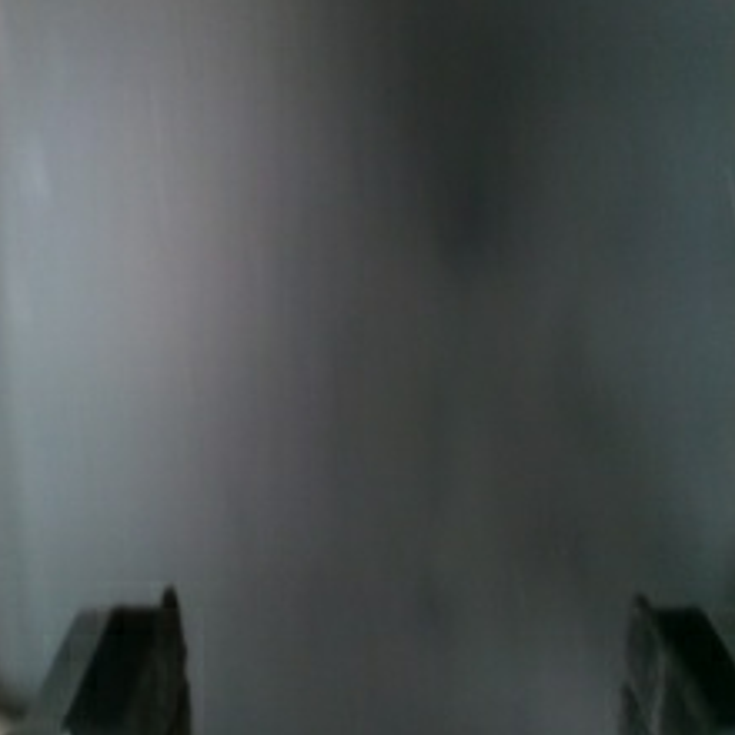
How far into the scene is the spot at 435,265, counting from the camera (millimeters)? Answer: around 136 mm
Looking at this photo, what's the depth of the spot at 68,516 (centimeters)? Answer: around 16.6 cm
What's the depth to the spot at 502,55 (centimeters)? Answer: around 12.3 cm
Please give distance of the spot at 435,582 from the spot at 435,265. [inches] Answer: around 2.2 in
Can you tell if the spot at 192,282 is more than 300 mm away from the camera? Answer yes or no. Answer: no
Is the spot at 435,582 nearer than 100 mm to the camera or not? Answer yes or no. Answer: no
